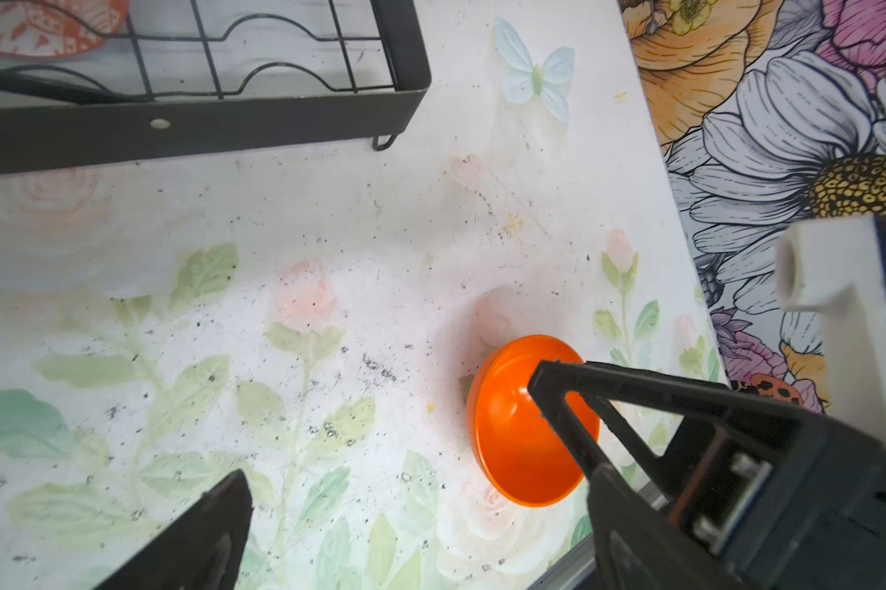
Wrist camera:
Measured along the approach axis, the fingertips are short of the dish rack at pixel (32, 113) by 10.2 centimetres.
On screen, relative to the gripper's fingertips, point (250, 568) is lower.
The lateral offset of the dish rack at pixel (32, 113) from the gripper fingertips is 16.1 centimetres left.
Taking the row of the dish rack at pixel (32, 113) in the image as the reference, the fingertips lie below it.
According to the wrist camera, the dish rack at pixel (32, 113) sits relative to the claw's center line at 8.7 centimetres up.
